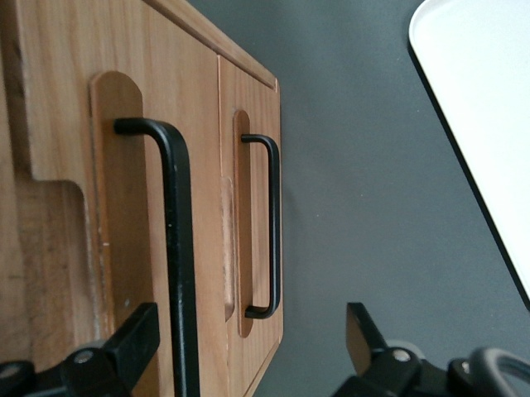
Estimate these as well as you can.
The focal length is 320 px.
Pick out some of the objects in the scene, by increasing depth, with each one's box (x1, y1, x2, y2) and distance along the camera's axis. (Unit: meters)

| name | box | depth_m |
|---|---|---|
| wooden cabinet | [0, 0, 282, 396] | 0.120 |
| white tray | [409, 0, 530, 304] | 0.322 |

